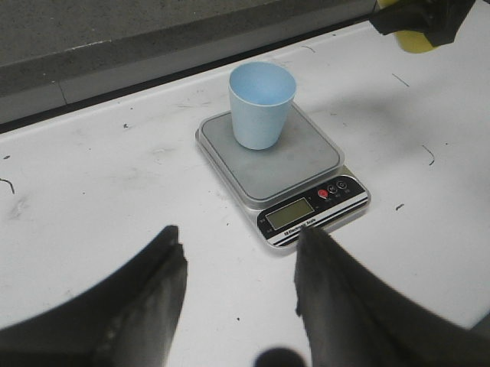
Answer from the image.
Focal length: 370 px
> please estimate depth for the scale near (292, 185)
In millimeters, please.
Estimated at 428 mm.
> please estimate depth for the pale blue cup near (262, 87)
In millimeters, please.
Estimated at 441 mm.
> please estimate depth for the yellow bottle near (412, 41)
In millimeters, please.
Estimated at 405 mm.
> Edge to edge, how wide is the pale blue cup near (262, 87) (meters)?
My estimate is 0.064 m.
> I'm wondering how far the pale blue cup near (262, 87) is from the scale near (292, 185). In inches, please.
Close to 4.7 in.
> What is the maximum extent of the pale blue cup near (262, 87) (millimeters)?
Probably 99 mm.
